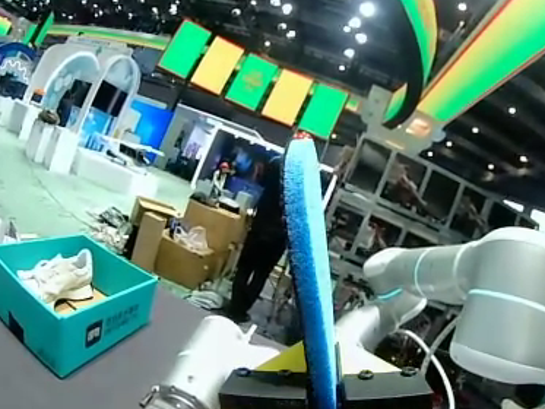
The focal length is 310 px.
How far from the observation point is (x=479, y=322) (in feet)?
0.86

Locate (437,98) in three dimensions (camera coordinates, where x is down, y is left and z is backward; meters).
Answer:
(-2.291, -3.304, -5.512)

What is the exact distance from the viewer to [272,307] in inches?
121.93

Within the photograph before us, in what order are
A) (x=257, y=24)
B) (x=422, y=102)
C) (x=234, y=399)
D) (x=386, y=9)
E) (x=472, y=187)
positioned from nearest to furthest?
(x=234, y=399)
(x=472, y=187)
(x=386, y=9)
(x=422, y=102)
(x=257, y=24)

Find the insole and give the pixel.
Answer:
(310,317)

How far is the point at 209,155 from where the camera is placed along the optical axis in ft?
23.12

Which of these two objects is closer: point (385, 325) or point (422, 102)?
point (385, 325)

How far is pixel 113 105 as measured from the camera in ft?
18.50

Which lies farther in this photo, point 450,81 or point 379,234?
point 450,81

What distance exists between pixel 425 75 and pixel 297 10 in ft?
10.01

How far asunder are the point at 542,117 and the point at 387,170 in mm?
5526

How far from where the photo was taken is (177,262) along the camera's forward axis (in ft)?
9.36

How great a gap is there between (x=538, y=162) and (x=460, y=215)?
6327 millimetres

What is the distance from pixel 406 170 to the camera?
212.9cm

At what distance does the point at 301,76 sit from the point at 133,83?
3865mm

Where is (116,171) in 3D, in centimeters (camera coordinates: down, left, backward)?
(-59.7, 275.4, -490.2)

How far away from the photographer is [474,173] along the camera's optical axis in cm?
636.4

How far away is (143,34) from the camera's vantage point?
7211mm
